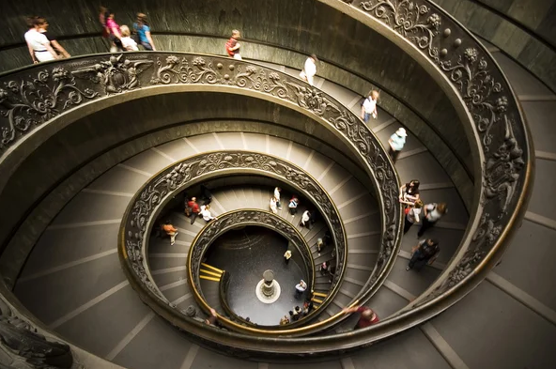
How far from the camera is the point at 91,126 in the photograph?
753 cm

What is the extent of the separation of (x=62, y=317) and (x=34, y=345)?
12.4 feet

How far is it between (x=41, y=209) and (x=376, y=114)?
8.33 m

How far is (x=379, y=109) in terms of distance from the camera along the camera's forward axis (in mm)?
8611

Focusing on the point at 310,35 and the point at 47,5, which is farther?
the point at 310,35

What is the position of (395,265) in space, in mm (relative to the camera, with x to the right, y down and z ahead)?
(2297, 1573, 5775)

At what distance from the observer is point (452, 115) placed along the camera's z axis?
265 inches

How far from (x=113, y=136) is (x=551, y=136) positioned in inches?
382

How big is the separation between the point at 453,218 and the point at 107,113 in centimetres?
867

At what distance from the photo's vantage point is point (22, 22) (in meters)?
5.93

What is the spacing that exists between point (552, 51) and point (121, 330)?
9285mm

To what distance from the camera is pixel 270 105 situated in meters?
9.67

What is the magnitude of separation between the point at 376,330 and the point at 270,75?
6.98 m

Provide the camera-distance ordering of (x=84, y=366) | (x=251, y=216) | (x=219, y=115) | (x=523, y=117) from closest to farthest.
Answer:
1. (x=84, y=366)
2. (x=523, y=117)
3. (x=219, y=115)
4. (x=251, y=216)

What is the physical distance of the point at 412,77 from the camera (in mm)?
7348

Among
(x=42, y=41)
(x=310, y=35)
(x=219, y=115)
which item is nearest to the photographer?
(x=42, y=41)

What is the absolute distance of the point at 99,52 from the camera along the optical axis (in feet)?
24.4

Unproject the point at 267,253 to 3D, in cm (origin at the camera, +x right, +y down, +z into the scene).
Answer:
(-47, 303, 1312)

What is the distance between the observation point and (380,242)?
23.5 feet

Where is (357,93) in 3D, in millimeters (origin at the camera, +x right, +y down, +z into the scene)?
(2390, -2742, 8934)

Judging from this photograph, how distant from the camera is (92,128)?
24.9 ft

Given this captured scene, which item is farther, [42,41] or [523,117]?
[42,41]

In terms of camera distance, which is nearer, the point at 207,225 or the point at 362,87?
the point at 362,87
